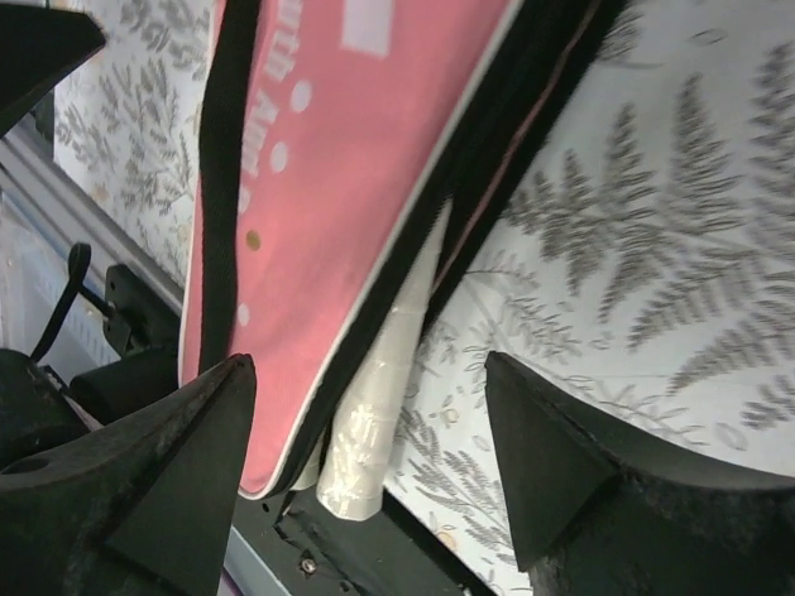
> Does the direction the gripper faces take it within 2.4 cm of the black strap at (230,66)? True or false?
false
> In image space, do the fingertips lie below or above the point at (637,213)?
below
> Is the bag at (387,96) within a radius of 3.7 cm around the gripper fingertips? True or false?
false
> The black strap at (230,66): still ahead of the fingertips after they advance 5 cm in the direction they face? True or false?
true
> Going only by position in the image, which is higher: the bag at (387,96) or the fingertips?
the bag at (387,96)
